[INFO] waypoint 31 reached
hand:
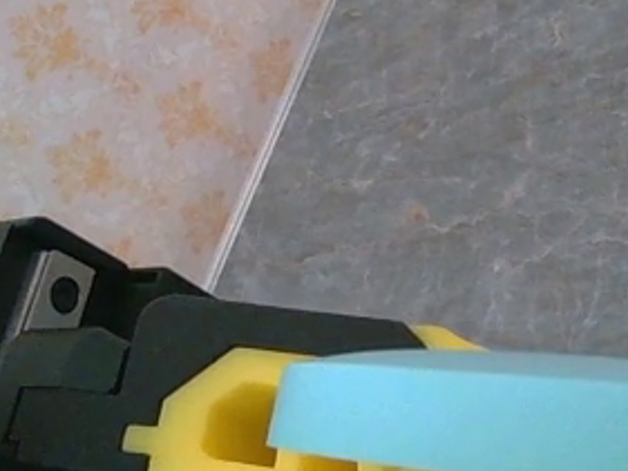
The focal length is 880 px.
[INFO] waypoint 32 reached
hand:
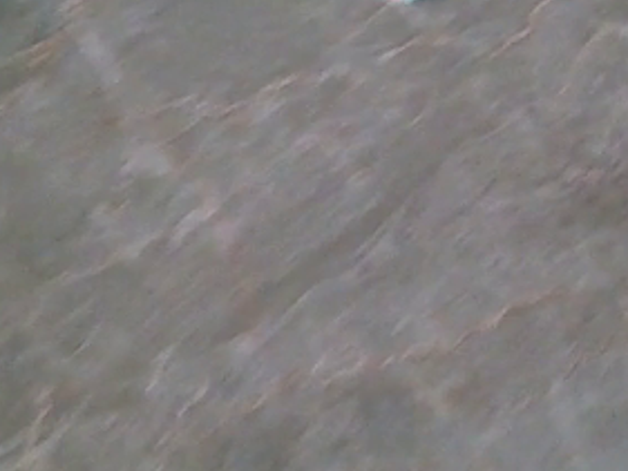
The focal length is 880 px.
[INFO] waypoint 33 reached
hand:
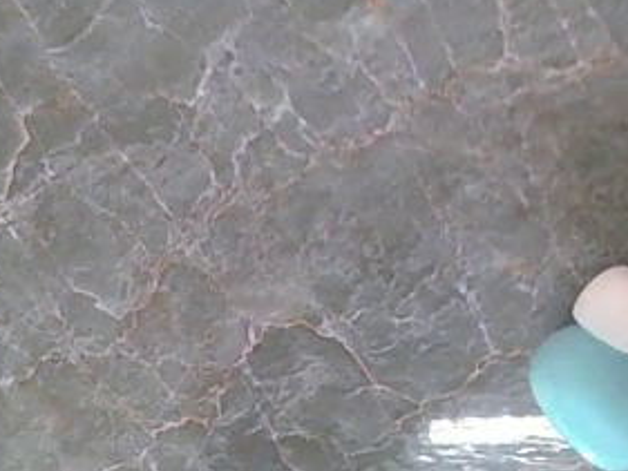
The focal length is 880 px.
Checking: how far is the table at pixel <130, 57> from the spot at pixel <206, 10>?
1.8cm
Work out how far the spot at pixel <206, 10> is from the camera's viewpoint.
14.0cm
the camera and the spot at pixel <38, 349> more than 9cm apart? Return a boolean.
true
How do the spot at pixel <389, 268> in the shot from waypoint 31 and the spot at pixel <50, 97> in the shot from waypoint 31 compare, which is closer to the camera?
the spot at pixel <389, 268> in the shot from waypoint 31
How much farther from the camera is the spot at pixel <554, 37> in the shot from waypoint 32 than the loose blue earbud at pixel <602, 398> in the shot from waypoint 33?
6.4cm
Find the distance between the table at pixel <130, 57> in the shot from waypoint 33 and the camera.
15.1cm
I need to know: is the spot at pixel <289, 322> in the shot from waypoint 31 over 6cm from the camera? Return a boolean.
true
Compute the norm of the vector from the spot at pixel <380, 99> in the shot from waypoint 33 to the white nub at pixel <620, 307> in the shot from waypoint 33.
4.6cm
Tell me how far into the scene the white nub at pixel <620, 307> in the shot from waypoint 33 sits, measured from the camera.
11.2cm
